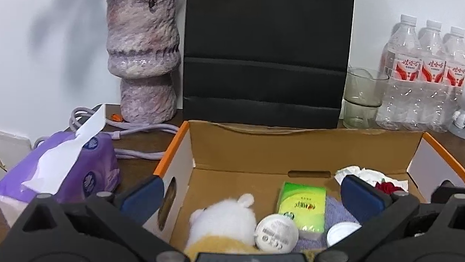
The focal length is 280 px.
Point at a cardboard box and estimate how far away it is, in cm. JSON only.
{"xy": [307, 146], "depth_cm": 35.2}
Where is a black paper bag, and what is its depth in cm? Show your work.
Location: (270, 26)
Opposite edges: (184, 24), (351, 35)
Apparent size = √((351 − 184)² + (35 − 24)²) = 167 px
Physical size ≈ 25.3 cm
Depth = focal length × physical size / apparent size = 280 × 25.3 / 167 = 42.4 cm
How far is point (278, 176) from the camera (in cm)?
36.5
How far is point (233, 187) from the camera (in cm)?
34.0
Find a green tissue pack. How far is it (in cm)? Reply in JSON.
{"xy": [301, 207], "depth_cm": 27.4}
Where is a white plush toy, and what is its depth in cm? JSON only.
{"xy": [223, 218], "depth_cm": 22.3}
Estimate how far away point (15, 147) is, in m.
0.683
